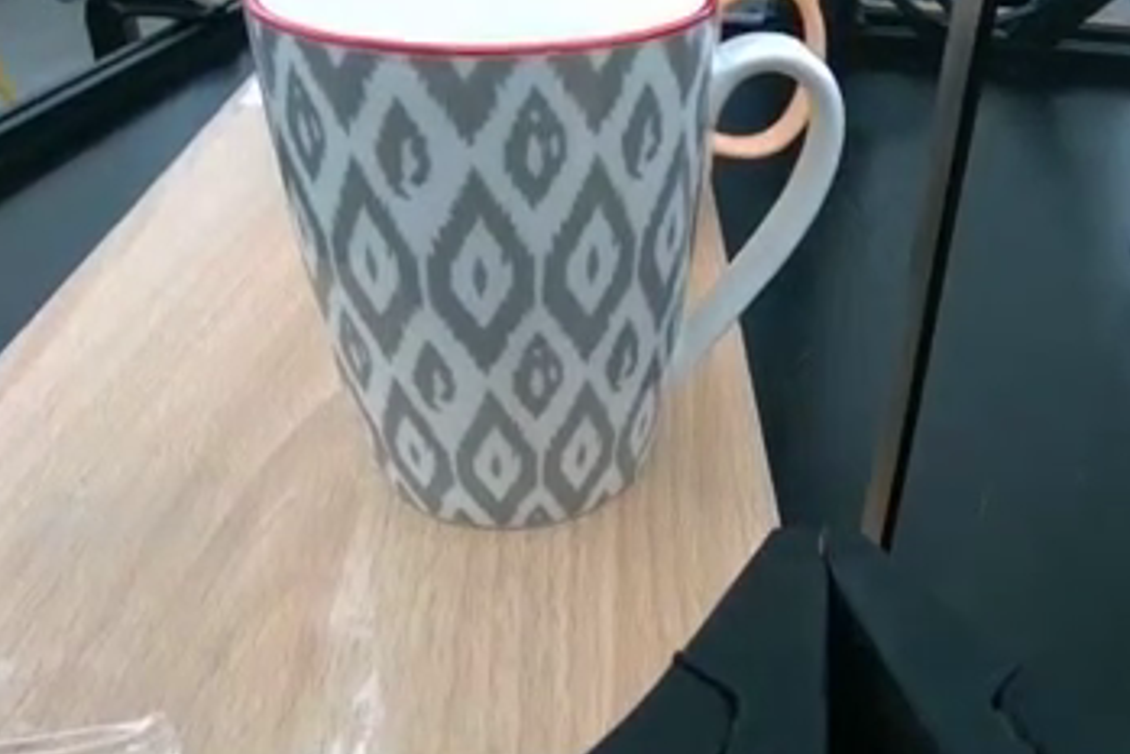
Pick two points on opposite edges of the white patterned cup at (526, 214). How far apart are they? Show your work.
Real span: about 10.9 cm
Edge pixels: (310, 271), (842, 131)
Apparent span = sqrt((842 - 310)^2 + (271 - 131)^2) = 550 px
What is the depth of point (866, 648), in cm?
8.1
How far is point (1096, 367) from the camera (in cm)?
38.5
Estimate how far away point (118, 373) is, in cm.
27.6
